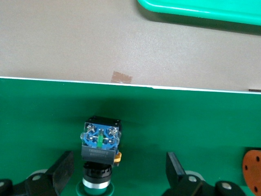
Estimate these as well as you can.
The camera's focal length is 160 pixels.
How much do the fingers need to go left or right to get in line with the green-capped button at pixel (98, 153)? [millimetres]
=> left: 20 mm
